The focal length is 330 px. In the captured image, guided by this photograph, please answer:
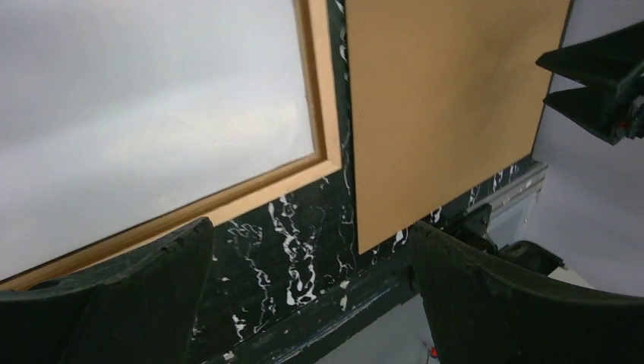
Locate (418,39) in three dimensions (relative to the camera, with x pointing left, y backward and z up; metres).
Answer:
(-0.104, -0.334, 0.149)

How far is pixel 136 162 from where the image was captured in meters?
0.232

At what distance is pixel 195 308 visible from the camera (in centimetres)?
12.8

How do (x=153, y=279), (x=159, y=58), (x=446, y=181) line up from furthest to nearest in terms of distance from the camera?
(x=446, y=181) → (x=159, y=58) → (x=153, y=279)

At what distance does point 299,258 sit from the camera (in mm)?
369

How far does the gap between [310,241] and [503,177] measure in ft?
1.331

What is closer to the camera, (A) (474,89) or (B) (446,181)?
(A) (474,89)

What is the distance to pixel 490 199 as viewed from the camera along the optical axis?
1.921 ft

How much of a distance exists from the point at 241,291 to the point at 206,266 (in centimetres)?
21.4

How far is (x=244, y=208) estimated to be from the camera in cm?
27.8

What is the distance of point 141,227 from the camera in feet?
0.814

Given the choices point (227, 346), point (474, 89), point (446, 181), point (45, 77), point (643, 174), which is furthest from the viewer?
point (643, 174)

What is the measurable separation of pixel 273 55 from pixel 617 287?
792 mm

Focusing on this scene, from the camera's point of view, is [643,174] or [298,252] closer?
[298,252]

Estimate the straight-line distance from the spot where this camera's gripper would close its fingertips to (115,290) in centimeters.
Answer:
8.6

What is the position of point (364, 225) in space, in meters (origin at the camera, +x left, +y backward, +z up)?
(-0.059, -0.406, -0.050)

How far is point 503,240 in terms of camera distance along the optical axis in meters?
0.703

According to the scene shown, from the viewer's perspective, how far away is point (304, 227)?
0.353 meters

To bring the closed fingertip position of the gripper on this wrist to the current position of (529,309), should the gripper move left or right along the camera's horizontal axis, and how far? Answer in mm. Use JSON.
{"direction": "right", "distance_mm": 46}

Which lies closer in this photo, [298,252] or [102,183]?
[102,183]

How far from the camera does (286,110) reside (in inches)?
11.12

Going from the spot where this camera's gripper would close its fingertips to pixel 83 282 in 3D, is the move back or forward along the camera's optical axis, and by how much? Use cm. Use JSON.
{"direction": "back", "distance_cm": 7.5}

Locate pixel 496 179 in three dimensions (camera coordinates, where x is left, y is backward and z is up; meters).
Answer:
(-0.314, -0.569, 0.010)

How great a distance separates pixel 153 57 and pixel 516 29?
441 mm

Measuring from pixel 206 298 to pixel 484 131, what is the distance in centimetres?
43.2

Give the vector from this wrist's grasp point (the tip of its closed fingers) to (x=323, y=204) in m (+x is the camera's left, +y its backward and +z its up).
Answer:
(-0.011, -0.206, -0.003)

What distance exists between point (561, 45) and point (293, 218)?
20.25 inches
